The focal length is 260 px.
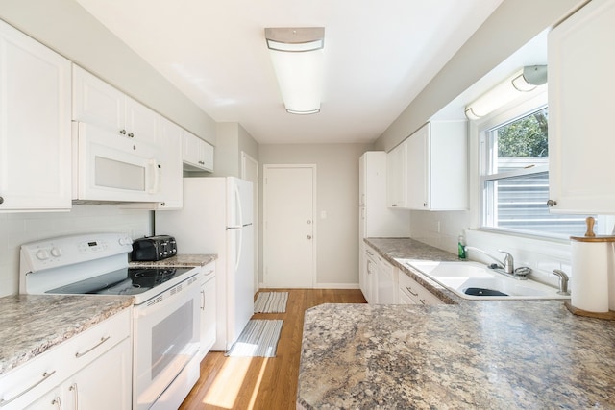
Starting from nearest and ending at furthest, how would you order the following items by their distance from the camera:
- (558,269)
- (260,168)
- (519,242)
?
(558,269) < (519,242) < (260,168)

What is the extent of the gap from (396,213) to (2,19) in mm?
3629

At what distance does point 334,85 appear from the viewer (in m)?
2.26

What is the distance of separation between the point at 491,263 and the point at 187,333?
2307mm

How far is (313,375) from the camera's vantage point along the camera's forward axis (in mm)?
655

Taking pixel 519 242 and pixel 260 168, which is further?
pixel 260 168

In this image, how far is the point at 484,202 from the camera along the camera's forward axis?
218 centimetres

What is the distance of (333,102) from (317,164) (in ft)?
5.65

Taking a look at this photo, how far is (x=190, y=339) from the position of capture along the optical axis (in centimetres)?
199

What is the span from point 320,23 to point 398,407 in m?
1.73

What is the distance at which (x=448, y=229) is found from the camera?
258cm

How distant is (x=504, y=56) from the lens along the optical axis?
4.34ft

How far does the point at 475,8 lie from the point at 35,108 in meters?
2.16

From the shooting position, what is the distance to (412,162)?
269 cm

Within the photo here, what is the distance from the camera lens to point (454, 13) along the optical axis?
142 cm

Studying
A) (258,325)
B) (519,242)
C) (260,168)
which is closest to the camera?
(519,242)

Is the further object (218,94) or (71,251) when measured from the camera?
(218,94)

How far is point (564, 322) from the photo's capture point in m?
1.00

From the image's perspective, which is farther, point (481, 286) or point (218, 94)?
point (218, 94)

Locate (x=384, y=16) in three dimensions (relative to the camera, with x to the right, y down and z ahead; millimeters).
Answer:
(423, -1030, 1443)

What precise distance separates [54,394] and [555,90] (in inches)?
84.9

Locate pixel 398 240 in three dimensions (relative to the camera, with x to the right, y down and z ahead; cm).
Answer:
(116, 46, 338)

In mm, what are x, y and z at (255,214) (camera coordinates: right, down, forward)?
(-792, 145, 3990)
